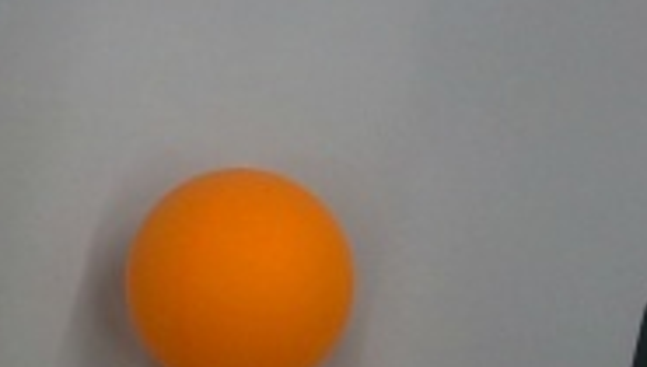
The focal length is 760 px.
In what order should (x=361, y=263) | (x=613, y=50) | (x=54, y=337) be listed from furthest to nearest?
(x=613, y=50), (x=361, y=263), (x=54, y=337)

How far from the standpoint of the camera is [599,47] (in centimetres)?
19.9

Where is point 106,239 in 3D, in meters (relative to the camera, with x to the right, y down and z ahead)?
(-0.045, 0.011, 0.154)

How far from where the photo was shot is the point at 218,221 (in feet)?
0.403

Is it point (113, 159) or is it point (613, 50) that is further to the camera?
point (613, 50)

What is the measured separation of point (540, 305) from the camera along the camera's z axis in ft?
0.569

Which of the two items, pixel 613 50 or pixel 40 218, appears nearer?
pixel 40 218

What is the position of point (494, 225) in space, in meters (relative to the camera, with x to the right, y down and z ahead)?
(0.037, 0.010, 0.177)

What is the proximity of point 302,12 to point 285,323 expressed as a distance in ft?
0.285

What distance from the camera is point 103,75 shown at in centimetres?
16.7

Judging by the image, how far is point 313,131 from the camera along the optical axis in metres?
0.174

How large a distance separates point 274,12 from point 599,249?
90 mm

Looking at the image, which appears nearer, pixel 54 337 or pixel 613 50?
pixel 54 337

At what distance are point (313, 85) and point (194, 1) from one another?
0.034 metres

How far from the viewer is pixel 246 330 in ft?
0.394

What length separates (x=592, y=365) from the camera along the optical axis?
0.172 m

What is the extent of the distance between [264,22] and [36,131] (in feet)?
0.189

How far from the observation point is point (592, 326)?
0.175 meters

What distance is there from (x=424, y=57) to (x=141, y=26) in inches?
2.58

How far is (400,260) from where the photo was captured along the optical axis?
0.169 m

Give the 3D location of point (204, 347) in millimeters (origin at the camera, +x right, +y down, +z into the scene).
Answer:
(-19, 26, 120)

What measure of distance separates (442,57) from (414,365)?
2.83 inches

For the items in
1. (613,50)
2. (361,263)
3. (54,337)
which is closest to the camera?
(54,337)
